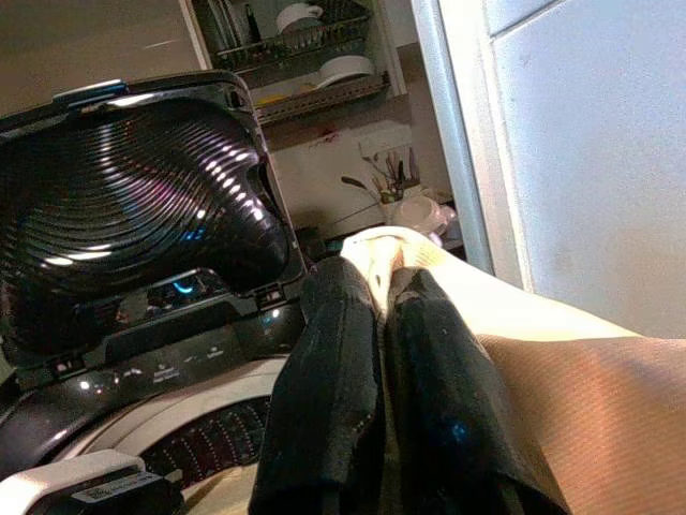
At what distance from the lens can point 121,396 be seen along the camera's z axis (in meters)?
0.661

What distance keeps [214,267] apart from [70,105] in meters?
0.310

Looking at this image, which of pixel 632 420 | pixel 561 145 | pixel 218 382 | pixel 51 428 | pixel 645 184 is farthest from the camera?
pixel 218 382

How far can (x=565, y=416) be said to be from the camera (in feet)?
0.236

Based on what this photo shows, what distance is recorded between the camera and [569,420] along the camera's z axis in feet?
0.234

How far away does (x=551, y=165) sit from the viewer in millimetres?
242

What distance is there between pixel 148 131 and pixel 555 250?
592 mm

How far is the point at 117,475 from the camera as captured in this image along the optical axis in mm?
142

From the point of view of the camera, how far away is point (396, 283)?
0.087 metres

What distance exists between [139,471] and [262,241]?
572 mm

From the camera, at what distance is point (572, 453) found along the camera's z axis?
0.070 metres

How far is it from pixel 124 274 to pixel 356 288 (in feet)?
2.196

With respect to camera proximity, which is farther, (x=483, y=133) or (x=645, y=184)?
(x=483, y=133)

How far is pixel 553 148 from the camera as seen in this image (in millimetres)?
234

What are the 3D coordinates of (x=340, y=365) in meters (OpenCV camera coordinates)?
(0.000, 0.016, 0.062)

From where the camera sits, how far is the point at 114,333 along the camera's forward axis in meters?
0.671

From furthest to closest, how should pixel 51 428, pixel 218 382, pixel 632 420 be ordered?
pixel 218 382
pixel 51 428
pixel 632 420

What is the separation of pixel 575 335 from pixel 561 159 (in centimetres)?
16.6

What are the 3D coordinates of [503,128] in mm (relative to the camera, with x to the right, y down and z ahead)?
(94, -70, 245)

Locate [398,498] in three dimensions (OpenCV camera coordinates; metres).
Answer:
(0.009, 0.036, 0.063)

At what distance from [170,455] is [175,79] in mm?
572

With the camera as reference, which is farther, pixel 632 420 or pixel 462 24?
pixel 462 24

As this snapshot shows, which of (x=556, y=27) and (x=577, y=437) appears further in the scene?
(x=556, y=27)
